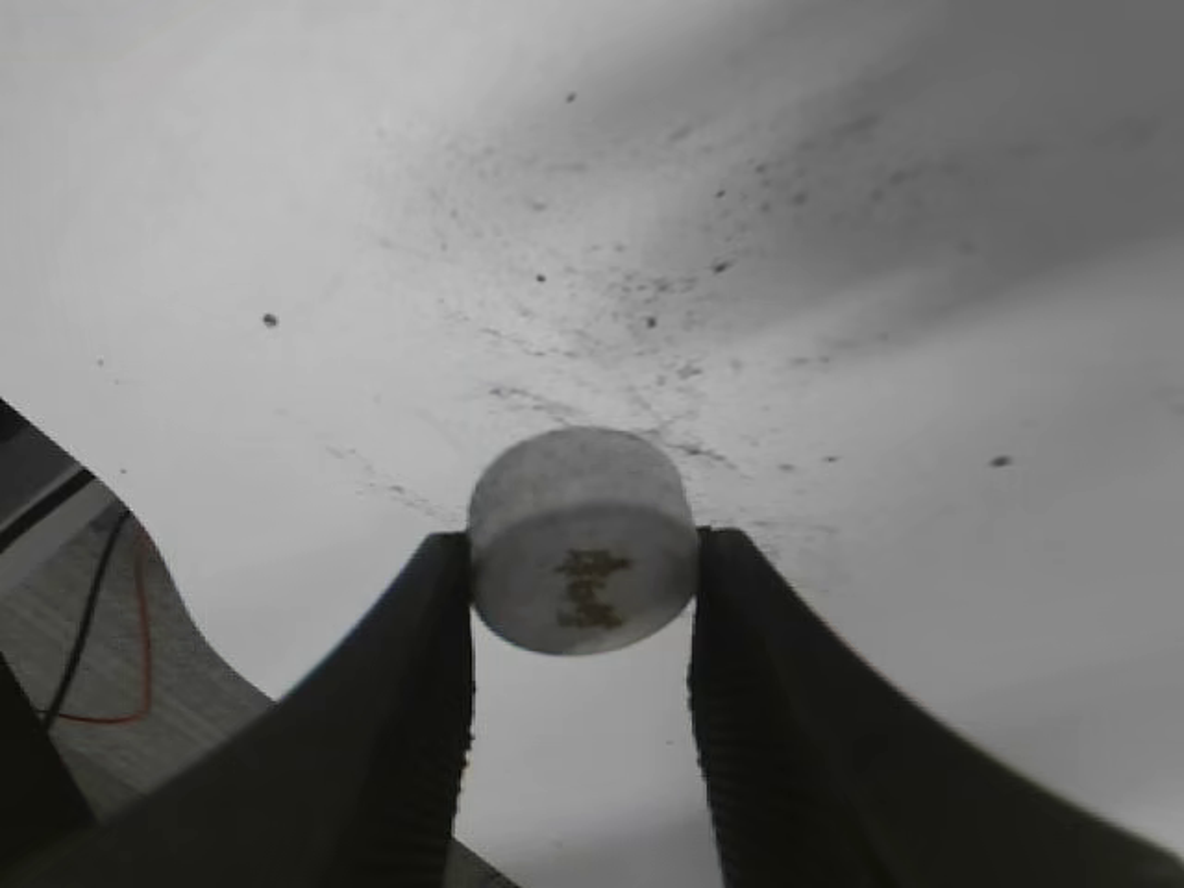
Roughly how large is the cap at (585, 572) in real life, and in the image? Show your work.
True size ≈ 3.0 cm
Edge pixels: (573, 427), (592, 654)
Apparent size = √((592 − 573)² + (654 − 427)²) = 228 px
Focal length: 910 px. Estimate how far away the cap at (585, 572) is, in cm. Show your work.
Depth = focal length × true size / apparent size = 910 × 3.0 / 228 = 12.0 cm
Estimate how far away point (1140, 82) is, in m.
0.13
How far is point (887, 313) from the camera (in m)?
0.16
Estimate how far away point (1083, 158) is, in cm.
13.9
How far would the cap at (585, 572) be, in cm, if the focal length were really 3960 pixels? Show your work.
Depth = focal length × true size / apparent size = 3960 × 3.0 / 228 = 52.1 cm
